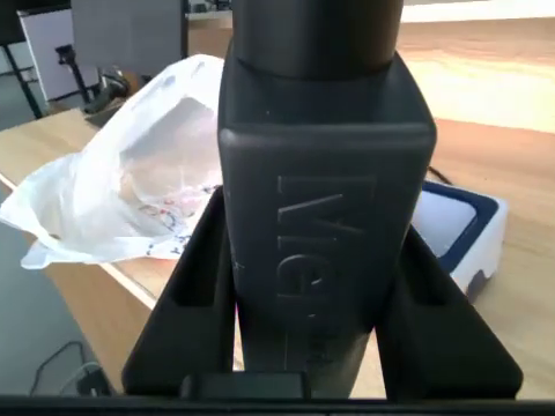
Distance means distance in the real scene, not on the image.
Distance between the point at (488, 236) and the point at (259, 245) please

Straight line: 23.1cm.

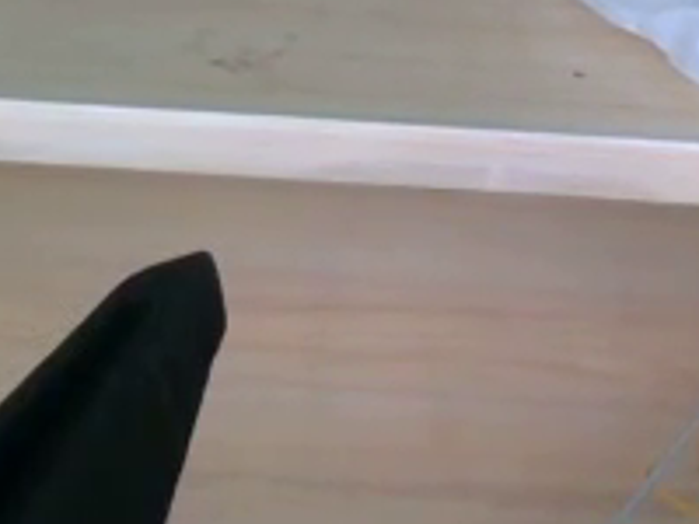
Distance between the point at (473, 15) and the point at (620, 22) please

Straight line: 4.6cm.

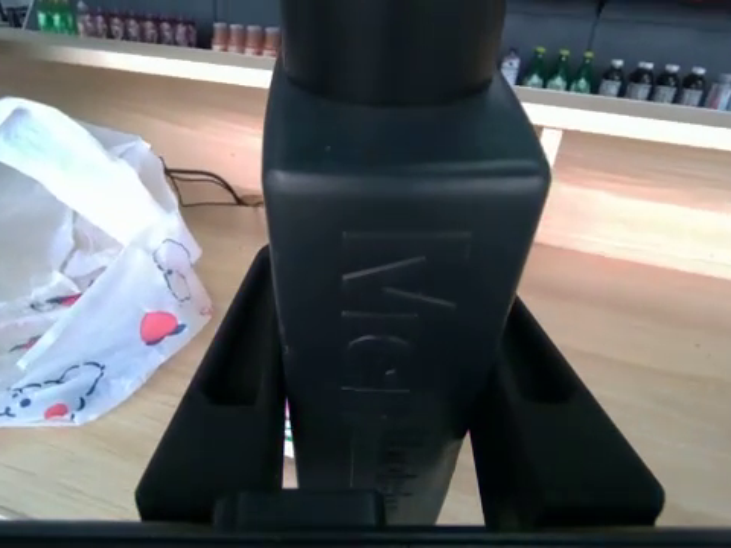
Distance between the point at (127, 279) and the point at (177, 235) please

Straight line: 6.1cm.

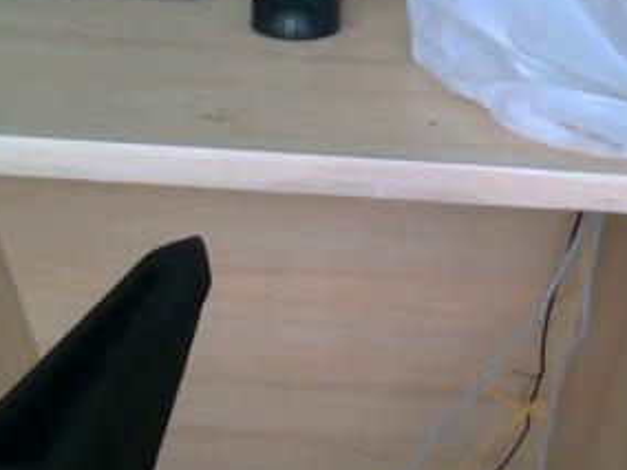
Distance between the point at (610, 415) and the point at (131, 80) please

Straight line: 59.0cm.

